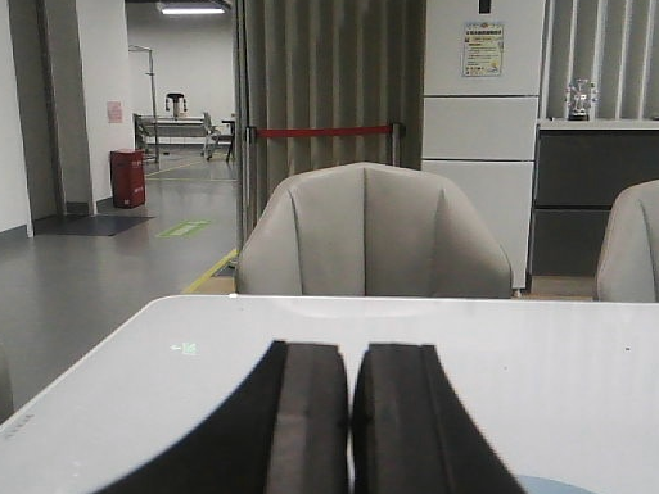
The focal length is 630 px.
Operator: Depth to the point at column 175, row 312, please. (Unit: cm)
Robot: about 87.5 cm
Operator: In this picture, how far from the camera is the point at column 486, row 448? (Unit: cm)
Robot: about 8.3 cm
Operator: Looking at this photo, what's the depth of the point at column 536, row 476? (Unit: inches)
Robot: about 18.9 in
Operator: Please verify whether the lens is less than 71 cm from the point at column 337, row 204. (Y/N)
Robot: N
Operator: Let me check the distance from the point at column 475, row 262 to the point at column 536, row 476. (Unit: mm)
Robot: about 638 mm
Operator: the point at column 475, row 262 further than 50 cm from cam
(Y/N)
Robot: Y
